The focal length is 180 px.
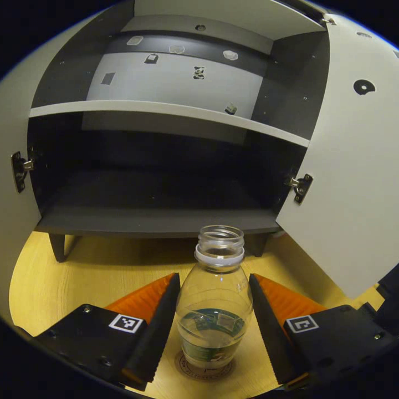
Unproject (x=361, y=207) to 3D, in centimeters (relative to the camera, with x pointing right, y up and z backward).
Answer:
(21.0, -1.1, -15.9)

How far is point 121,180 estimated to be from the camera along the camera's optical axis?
0.35 meters

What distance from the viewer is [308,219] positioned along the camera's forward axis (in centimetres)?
24.4

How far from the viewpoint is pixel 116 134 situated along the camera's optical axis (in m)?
0.38

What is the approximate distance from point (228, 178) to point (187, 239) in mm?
212

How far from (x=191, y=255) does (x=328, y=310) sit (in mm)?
313

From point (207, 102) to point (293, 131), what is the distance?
9.68 inches

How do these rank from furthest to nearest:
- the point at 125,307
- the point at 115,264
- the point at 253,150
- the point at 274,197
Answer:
the point at 253,150, the point at 274,197, the point at 115,264, the point at 125,307

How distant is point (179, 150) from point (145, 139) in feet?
0.32

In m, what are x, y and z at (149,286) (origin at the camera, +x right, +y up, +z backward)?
(-0.041, -0.076, -0.119)

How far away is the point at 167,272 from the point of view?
0.31 metres

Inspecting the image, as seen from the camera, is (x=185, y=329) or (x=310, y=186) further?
(x=310, y=186)

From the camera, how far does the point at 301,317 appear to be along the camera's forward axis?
0.205ft

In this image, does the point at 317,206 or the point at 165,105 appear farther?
the point at 317,206

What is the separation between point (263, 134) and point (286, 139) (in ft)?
0.58

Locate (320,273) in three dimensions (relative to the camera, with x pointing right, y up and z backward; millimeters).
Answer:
(300, -213, -334)

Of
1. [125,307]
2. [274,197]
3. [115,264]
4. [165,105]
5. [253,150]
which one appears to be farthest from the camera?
[253,150]

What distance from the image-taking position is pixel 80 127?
0.34 m

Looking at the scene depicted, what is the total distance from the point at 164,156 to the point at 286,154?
295mm

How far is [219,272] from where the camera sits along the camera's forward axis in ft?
0.36

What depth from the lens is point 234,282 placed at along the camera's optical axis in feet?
0.36

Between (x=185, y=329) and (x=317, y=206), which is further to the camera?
(x=317, y=206)

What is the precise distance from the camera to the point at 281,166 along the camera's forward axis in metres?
0.32
